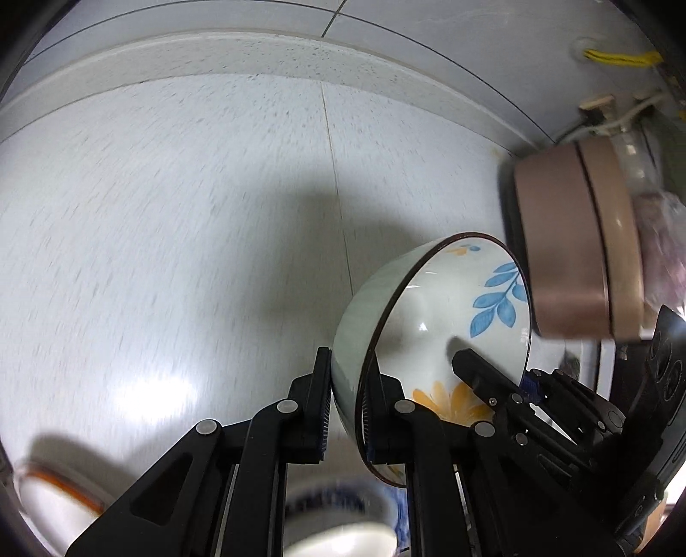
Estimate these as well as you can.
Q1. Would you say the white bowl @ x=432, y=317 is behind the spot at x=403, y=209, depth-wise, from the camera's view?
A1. No.

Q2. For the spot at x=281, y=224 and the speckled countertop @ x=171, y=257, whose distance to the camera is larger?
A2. The spot at x=281, y=224.

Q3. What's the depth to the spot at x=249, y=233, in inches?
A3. Approx. 7.0 in.

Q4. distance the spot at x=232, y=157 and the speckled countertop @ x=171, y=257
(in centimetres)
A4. Approx. 8.8 cm.

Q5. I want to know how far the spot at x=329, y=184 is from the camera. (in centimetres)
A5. Approx. 20.7 cm.

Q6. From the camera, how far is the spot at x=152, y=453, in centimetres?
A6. Approx. 12.9 cm.

